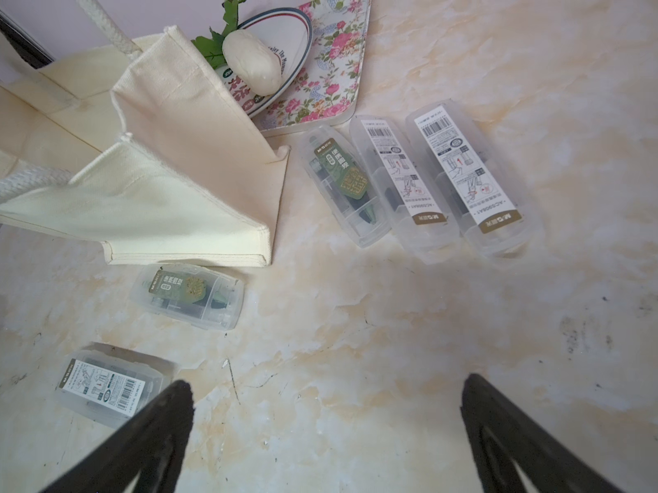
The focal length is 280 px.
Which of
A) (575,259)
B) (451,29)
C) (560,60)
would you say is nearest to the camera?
(575,259)

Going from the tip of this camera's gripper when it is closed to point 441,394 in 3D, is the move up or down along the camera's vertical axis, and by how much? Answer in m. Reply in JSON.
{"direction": "down", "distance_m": 0.037}

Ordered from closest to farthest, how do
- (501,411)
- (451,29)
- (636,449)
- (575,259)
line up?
1. (501,411)
2. (636,449)
3. (575,259)
4. (451,29)

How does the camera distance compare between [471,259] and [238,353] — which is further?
[238,353]

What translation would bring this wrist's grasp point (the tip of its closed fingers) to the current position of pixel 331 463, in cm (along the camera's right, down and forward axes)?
(0.1, 8.1, 8.3)

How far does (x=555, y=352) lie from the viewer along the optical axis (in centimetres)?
16.0

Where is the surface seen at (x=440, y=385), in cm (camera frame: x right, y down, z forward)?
(6.9, 8.0, 17.4)

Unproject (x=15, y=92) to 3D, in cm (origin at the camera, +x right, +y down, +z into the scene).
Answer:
(-29.1, -13.3, 24.8)

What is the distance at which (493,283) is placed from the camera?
0.604 ft

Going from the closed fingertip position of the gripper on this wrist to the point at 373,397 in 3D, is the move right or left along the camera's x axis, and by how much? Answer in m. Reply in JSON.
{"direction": "right", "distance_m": 0.029}

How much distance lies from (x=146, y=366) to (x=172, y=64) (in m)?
0.229

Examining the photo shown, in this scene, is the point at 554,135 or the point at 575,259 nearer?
the point at 575,259

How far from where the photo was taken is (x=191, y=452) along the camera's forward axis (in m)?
0.215

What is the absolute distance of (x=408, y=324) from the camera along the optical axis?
19.3 centimetres

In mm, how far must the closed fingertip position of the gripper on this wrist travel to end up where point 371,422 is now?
104

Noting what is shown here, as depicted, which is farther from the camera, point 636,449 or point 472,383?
point 636,449

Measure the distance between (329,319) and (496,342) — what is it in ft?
0.364

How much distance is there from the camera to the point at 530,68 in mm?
231

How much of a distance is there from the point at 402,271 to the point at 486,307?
0.190 feet

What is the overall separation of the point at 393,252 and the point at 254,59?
10.07 inches

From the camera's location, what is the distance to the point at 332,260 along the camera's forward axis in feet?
0.761

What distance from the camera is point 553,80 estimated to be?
22.0cm

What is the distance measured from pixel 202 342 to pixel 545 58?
14.79 inches

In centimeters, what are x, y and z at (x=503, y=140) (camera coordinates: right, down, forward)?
(13.9, -7.9, 21.7)

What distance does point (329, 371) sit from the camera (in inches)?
7.90

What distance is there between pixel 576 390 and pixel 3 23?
3.217 ft

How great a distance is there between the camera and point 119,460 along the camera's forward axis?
6.6 centimetres
